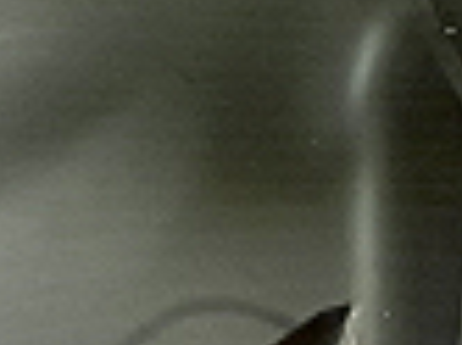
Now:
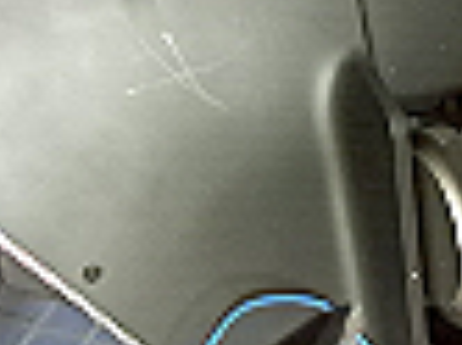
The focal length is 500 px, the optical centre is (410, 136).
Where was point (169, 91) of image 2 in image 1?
[84, 40]
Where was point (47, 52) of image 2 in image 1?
out of view
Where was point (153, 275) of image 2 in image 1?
out of view
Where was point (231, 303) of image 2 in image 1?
out of view
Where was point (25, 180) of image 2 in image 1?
out of view
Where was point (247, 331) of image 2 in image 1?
out of view
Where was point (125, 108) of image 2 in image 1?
out of view
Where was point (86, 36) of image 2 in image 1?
out of view
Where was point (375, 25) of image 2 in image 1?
out of view
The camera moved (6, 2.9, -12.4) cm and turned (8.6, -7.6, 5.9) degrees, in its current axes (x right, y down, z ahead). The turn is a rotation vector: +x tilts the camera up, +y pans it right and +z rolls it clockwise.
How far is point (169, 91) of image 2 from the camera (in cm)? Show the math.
Match in image 1: (84, 40)
Lens distortion: small
With the camera's turn undone = (84, 40) rotated by (-8.6, 7.6, -5.9) degrees = (171, 148)
Disparity in y = 148 - 91 = 57 px
Pixels from centre = 148 - 136 = 12 px
Depth = (focal length * move down - pixels from centre * move ahead) / disparity = (500 * 2.9 - 12 * (-12.4)) / 57 = (1450 - (-148.8)) / 57 = 1598.8 / 57 = 28.0 cm
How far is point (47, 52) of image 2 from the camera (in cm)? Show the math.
Match in image 1: out of view, so can't triangulate
Depth by eye ~ 26.0 cm
